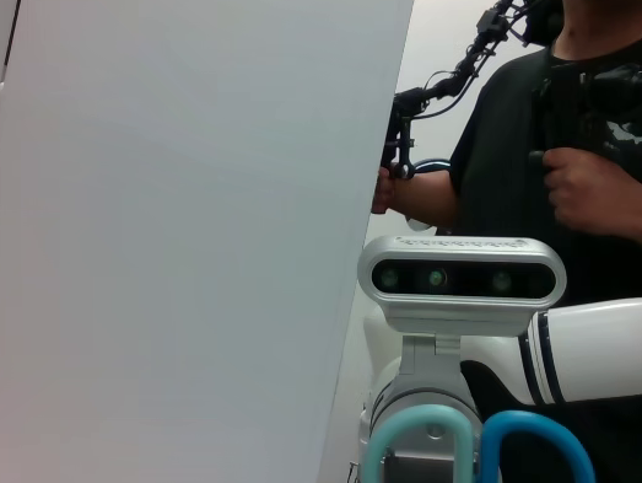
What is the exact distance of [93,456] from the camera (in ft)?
2.52

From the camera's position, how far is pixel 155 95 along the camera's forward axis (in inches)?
30.00

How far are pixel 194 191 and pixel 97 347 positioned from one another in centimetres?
19.1

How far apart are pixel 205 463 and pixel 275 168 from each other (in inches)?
12.52

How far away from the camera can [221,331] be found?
777 millimetres

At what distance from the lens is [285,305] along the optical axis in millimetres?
784

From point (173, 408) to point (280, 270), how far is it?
0.598ft

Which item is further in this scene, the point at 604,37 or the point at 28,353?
the point at 604,37

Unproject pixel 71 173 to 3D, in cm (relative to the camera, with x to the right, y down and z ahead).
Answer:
(-25.4, -6.9, 75.6)

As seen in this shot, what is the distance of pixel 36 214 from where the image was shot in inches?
29.69

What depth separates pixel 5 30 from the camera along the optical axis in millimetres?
733

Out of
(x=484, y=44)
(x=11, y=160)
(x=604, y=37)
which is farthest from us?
(x=484, y=44)

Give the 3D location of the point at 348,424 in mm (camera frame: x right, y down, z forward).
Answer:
(92, 627, 2551)

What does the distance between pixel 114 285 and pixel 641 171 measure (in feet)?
1.84

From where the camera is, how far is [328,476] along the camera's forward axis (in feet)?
8.36

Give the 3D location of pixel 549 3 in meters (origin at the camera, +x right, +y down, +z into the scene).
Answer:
(0.416, -0.435, 1.410)

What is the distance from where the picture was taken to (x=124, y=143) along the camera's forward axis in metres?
0.76

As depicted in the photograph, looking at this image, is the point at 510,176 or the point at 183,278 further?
the point at 510,176

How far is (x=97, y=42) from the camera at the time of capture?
0.75 meters

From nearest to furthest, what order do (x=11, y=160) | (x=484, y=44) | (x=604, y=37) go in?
(x=11, y=160)
(x=604, y=37)
(x=484, y=44)

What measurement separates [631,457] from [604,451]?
27mm

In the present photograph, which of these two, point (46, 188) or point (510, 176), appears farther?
point (510, 176)

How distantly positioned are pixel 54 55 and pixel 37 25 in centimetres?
3.4
